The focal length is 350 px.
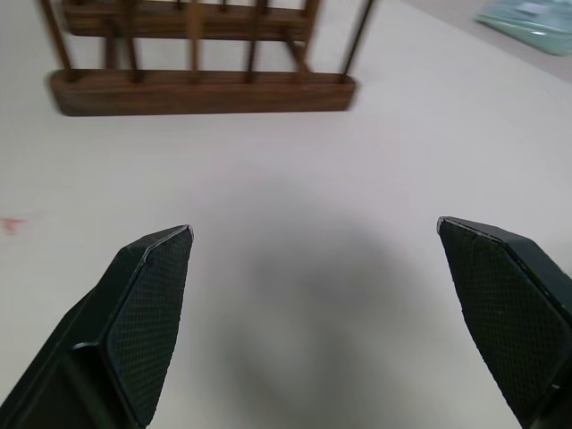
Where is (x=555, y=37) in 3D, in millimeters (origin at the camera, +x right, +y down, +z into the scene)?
(338, -217, 430)

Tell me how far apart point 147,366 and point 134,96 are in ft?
0.623

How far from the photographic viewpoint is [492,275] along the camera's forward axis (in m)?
0.076

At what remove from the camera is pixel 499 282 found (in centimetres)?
7.4

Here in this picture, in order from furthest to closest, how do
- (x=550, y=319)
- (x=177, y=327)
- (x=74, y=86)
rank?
(x=74, y=86) → (x=177, y=327) → (x=550, y=319)

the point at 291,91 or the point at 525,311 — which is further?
the point at 291,91

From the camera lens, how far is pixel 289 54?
30.0cm

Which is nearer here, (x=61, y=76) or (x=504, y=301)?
(x=504, y=301)

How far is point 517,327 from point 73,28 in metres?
0.328

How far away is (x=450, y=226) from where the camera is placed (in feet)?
0.316

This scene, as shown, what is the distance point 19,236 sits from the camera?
163 millimetres

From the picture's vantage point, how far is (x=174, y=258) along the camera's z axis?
88mm

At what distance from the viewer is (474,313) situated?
8.4 centimetres

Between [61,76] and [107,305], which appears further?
[61,76]

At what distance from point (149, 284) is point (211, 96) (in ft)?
0.596

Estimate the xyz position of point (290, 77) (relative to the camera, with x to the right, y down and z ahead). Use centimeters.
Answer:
(0.6, -9.7, 25.0)

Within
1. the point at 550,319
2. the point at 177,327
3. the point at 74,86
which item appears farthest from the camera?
the point at 74,86

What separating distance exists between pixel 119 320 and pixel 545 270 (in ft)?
0.257

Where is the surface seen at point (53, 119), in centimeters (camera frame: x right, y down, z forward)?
(-14.1, -5.9, 21.6)

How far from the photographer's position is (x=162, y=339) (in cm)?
7.7

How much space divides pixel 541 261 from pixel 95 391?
8.5cm

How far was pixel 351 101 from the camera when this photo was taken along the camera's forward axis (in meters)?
0.262
